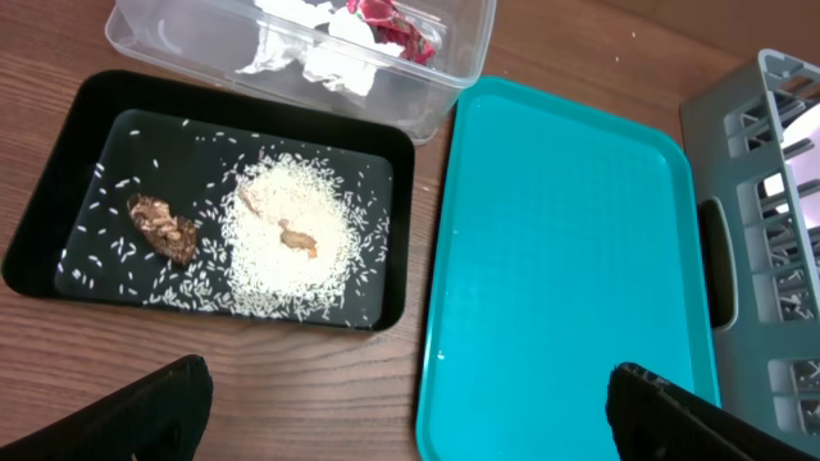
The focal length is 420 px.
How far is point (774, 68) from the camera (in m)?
0.491
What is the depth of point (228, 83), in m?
0.388
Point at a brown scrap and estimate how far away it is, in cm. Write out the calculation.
Location: (169, 231)
Edges: (150, 242), (171, 215)
Apparent size = sqrt((171 - 150)^2 + (242 - 215)^2) = 34 px
Real size: about 2.5 cm
Depth = focal length * real size / apparent size = 420 * 2.5 / 34 = 30.9 cm
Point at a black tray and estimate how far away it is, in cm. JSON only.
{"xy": [130, 103], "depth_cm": 35.0}
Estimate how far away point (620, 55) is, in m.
0.565
